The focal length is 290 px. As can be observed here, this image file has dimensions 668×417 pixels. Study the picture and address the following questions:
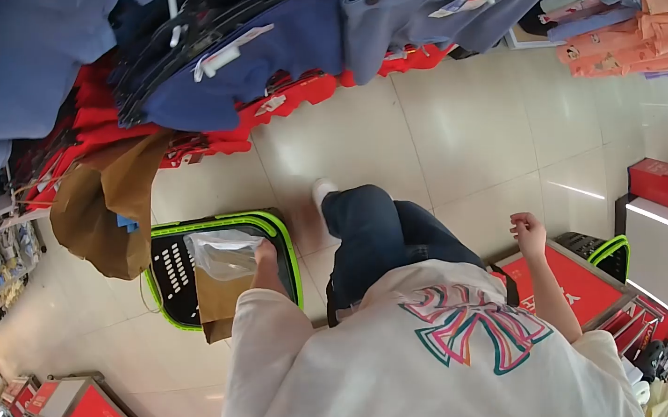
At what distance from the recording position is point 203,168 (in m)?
1.129

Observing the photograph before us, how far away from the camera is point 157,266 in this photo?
853mm

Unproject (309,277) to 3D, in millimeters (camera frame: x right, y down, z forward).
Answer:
(-114, 309, 1274)

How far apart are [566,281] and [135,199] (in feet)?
4.273

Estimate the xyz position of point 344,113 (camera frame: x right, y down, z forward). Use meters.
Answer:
(0.036, -0.380, 1.103)

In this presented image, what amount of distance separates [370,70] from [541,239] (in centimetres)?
47.6

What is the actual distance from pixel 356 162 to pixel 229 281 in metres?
0.680

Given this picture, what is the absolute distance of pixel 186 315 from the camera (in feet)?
2.878

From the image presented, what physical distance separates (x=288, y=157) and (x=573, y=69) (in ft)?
3.599

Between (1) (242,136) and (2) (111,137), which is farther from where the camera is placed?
(1) (242,136)

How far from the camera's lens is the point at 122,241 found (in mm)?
493

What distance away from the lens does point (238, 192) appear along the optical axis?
1179mm

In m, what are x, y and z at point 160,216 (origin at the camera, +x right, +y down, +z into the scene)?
(-0.818, 0.024, 1.171)

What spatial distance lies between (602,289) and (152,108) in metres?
1.351

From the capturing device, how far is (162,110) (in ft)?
1.033

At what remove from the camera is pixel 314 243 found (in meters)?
1.236

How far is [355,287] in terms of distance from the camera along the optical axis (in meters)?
0.444

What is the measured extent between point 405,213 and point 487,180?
29.94 inches

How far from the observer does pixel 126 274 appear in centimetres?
47.0
